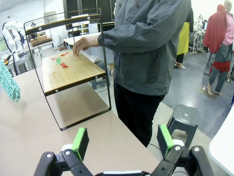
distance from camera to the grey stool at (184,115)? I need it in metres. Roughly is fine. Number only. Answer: 1.05
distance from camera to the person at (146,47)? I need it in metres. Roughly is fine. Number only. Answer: 0.43
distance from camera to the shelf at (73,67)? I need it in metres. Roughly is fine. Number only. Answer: 0.47
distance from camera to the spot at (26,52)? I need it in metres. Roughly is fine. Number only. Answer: 2.15
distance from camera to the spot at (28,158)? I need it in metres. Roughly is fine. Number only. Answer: 0.32
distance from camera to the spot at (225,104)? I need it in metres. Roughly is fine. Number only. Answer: 1.61
